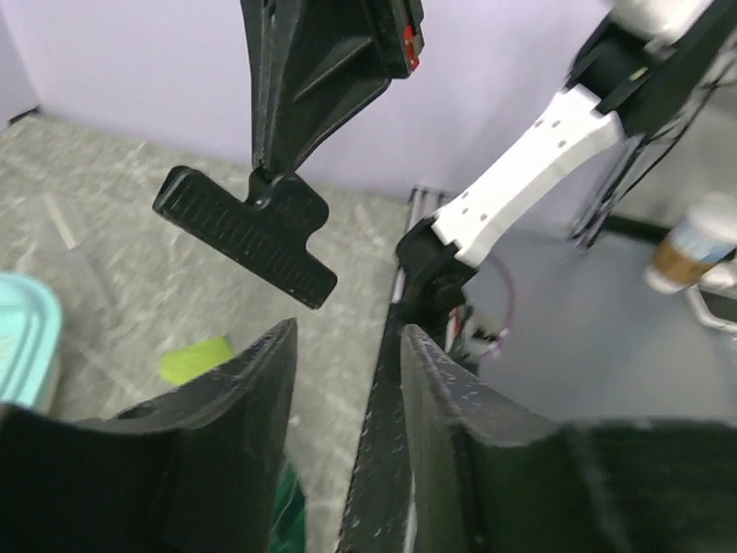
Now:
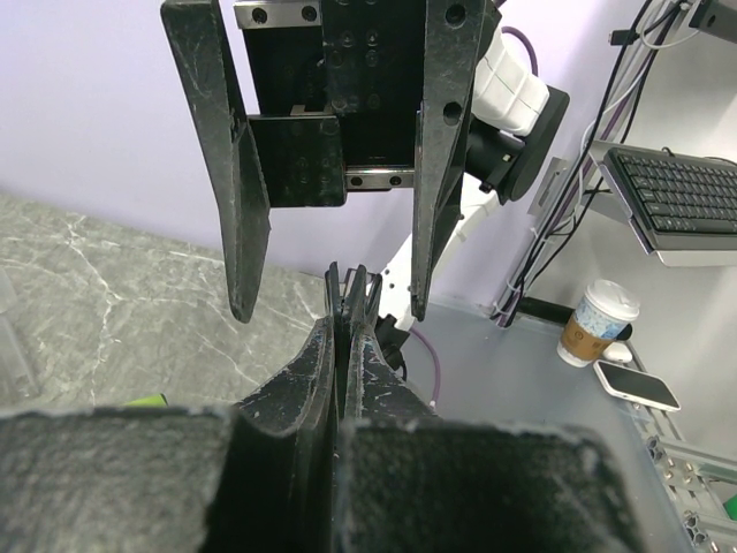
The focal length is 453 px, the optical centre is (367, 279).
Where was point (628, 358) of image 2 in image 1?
[730, 283]
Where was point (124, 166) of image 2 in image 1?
[176, 87]
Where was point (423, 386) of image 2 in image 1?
[494, 315]
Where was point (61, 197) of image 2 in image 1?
[120, 124]
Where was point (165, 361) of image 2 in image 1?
[231, 290]
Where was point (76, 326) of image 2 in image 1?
[146, 257]
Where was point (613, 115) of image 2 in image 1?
out of view
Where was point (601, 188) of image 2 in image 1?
[723, 81]
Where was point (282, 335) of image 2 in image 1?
[345, 262]
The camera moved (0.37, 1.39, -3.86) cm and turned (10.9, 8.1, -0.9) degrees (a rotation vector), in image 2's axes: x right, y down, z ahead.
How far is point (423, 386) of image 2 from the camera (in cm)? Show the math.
Match in image 1: (494, 315)
Lens distortion: small
Corrected for the turn = (494, 315) rotated by (-10.9, -8.1, 0.9) degrees = (429, 403)
Parallax in y = 403 - 386 = 17 px
Pixels from centre = 403 - 279 = 124 px
Depth = (focal length * move down - pixels from centre * move ahead) / parallax = (453 * 1.39 - 124 * (-3.86)) / 17 = (629.67 - (-478.64)) / 17 = 1108.31 / 17 = 65.2 cm
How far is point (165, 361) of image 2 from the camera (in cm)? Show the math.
Match in image 1: (231, 290)
Lens distortion: small
Corrected for the turn = (231, 290) rotated by (-10.9, -8.1, 0.9) degrees = (152, 378)
Parallax in y = 378 - 361 = 17 px
Pixels from centre = 378 - 279 = 99 px
Depth = (focal length * move down - pixels from centre * move ahead) / parallax = (453 * 1.39 - 99 * (-3.86)) / 17 = (629.67 - (-382.14)) / 17 = 1011.81 / 17 = 59.5 cm
